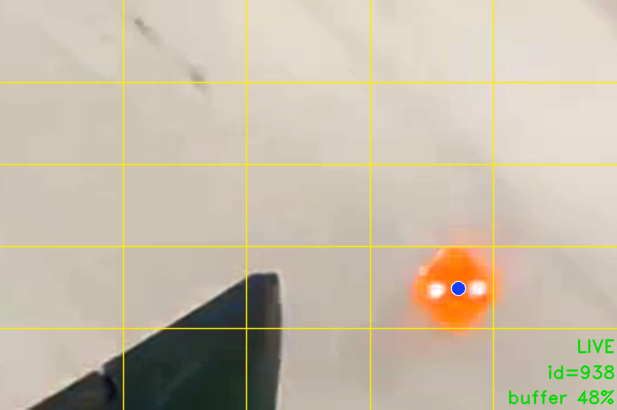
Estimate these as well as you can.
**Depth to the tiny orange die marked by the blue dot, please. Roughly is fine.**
I'd estimate 17 cm.

